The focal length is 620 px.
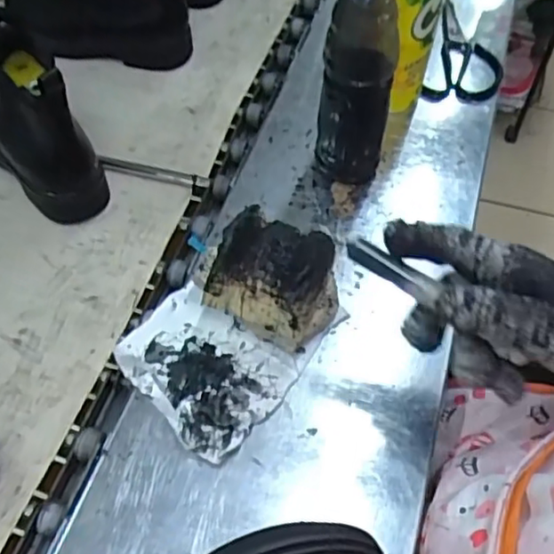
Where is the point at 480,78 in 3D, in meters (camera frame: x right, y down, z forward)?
(0.225, -0.219, 0.690)

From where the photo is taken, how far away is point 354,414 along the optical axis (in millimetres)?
476

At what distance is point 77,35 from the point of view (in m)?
0.75

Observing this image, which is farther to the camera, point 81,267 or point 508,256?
point 81,267

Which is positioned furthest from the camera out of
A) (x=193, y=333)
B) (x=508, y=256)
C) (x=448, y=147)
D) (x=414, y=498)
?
(x=448, y=147)

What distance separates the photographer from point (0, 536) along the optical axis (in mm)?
447

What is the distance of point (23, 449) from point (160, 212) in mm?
255

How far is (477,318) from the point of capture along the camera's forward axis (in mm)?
372

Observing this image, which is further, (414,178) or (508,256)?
(414,178)

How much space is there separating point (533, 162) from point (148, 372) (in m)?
1.43

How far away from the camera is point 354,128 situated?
0.55m

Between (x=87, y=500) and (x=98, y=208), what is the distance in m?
0.29

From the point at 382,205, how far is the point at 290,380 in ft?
0.66

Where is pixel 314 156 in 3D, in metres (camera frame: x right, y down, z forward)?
(0.037, -0.120, 0.624)

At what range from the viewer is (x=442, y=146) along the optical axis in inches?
24.87

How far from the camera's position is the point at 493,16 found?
1406 millimetres

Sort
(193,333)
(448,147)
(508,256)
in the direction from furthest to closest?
(448,147)
(193,333)
(508,256)

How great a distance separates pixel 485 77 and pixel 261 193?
0.30 metres

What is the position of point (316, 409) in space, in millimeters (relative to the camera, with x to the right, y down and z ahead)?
(30, 101, 477)

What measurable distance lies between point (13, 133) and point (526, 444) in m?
0.50

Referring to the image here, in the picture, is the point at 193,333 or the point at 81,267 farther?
the point at 81,267

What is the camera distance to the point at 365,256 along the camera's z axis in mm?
416

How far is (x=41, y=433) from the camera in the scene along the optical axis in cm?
49.6
